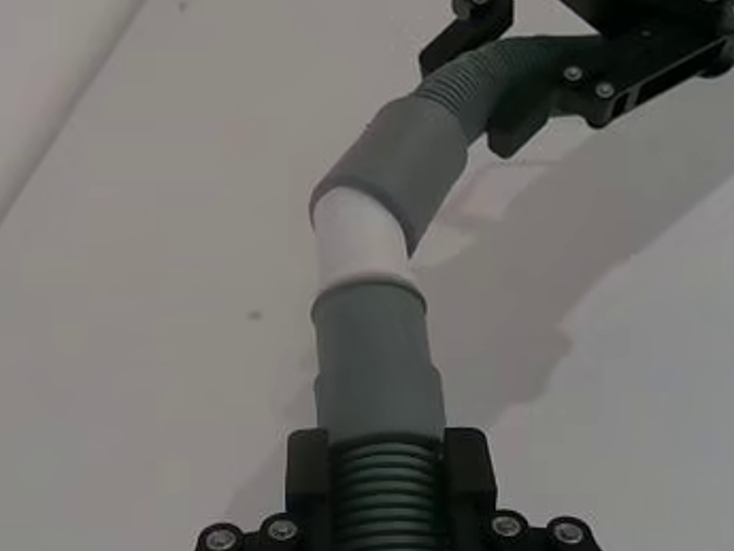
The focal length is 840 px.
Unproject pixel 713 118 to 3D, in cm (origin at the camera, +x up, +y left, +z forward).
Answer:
(7.1, -15.8, 39.0)

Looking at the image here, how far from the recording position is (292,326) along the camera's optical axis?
1.139 ft

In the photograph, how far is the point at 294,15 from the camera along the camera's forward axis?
1.728 feet

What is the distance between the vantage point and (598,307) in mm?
336

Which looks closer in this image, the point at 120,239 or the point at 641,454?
the point at 641,454

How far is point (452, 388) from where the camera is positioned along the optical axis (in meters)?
0.316

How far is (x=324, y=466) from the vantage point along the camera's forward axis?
15.1cm

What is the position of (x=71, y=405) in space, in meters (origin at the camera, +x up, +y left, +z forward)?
(-0.051, 0.116, 0.323)

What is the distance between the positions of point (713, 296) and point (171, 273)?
0.753 ft

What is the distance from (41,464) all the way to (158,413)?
46mm

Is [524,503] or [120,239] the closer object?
[524,503]

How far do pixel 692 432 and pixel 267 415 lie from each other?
0.154 meters

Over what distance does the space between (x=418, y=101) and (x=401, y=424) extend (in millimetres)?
87

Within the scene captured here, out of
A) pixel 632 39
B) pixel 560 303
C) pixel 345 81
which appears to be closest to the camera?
pixel 632 39

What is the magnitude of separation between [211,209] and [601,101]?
0.232 meters

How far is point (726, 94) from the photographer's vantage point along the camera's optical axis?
397mm

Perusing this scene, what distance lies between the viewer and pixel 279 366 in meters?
0.331

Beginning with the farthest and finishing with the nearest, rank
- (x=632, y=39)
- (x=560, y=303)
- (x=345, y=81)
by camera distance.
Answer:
(x=345, y=81) > (x=560, y=303) > (x=632, y=39)

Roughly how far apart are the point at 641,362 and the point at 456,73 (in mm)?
153

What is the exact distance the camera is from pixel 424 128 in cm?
19.9

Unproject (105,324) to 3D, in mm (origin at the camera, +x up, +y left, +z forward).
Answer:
(-21, 111, 355)

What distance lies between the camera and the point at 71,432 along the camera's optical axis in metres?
0.313
